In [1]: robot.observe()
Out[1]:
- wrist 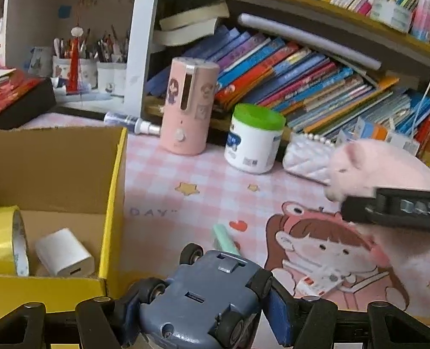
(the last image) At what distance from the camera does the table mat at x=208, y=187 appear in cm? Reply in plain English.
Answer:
It's about 48.7 cm away.
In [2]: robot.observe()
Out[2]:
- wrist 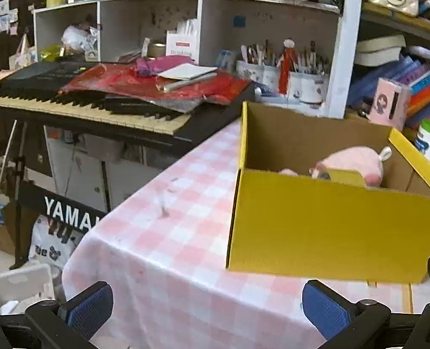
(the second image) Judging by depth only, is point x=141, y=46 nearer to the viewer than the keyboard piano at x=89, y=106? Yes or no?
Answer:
No.
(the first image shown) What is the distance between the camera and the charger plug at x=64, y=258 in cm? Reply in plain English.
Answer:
About 27.3 cm.
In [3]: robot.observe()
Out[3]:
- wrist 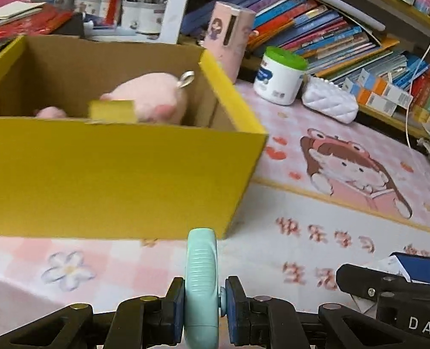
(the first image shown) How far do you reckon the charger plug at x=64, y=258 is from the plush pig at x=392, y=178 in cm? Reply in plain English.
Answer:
Best guess: 28.7 cm.
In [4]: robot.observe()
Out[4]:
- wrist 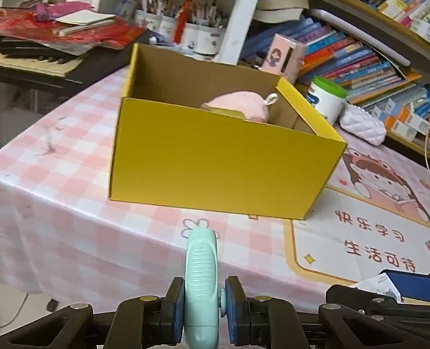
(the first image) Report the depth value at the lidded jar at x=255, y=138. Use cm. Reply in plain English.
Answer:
About 52.1 cm from the camera.
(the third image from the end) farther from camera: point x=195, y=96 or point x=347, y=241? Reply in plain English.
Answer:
That's point x=195, y=96.
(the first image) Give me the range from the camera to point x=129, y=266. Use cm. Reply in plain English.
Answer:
Estimated at 31.5 cm.
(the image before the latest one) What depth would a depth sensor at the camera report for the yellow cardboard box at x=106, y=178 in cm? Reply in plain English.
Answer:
Its depth is about 22.0 cm.
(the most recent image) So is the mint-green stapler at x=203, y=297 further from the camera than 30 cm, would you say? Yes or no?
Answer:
No.
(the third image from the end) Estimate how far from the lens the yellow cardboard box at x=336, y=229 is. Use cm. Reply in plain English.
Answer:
Roughly 27.9 cm.
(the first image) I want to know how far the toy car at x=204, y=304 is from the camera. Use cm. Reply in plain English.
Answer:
11.1 cm.
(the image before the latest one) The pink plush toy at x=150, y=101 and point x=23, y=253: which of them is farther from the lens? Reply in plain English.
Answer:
The pink plush toy at x=150, y=101 is more distant.
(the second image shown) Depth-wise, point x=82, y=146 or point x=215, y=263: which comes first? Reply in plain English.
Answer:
That would be point x=215, y=263.
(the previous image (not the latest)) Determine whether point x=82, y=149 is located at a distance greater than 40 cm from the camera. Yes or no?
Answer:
No.
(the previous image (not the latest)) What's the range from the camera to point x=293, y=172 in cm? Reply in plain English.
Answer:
The depth is 43.9 cm.
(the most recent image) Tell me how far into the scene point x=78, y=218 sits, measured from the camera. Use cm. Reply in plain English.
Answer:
30.0 cm, roughly.
